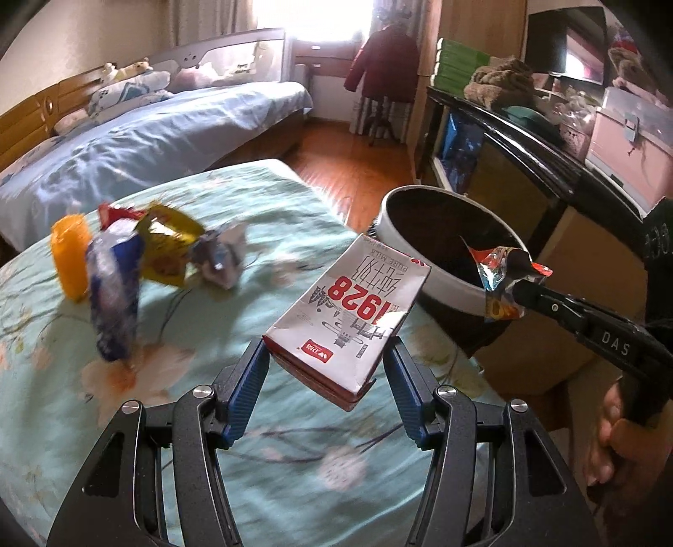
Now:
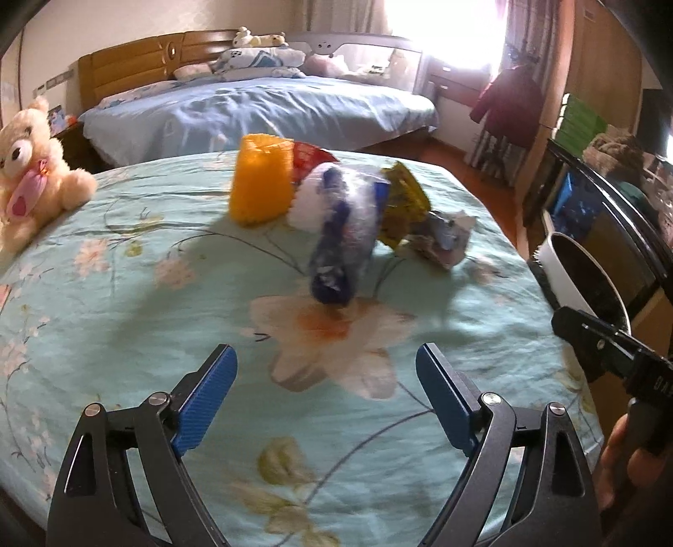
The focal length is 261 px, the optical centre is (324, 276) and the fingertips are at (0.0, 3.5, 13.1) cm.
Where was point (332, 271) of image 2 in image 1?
[102, 338]
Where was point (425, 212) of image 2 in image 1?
[193, 239]
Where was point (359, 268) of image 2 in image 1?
[122, 326]
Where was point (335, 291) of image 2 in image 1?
[107, 354]
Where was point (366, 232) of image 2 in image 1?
[117, 294]
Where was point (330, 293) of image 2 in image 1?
[106, 356]
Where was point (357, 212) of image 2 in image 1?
[105, 280]
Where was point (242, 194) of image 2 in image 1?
[64, 277]
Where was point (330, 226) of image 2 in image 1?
[92, 299]
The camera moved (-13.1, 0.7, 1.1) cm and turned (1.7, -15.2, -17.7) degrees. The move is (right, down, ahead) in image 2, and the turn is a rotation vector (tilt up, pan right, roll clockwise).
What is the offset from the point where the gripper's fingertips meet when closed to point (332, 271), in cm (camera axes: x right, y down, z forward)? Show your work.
Same point in image 1: (102, 338)
Lens distortion: too large to triangulate
Estimated depth ≈ 15.9 cm
Right of the camera = (x − centre x) × depth ÷ focal length = (332 − 324) × 15.9 ÷ 261 = 0.5 cm
Down from the camera = (y − centre y) × depth ÷ focal length = (271 − 276) × 15.9 ÷ 261 = -0.3 cm
From the fingertips = (right, down, depth) − fingertips = (0.5, -0.3, 15.9) − (0.0, 3.5, 13.1) = (0.5, -3.8, 2.8) cm
Between the fingers? no
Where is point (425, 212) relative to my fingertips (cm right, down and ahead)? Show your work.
Same point in image 1: (193, 239)
Lens distortion: too large to triangulate
Estimated depth ≈ 20.2 cm
Right of the camera ≈ 8.5 cm
Down from the camera ≈ -5.4 cm
From the fingertips = (right, down, depth) − fingertips = (8.5, -5.4, 20.2) − (0.0, 3.5, 13.1) = (8.5, -8.9, 7.1) cm
Between the fingers? no
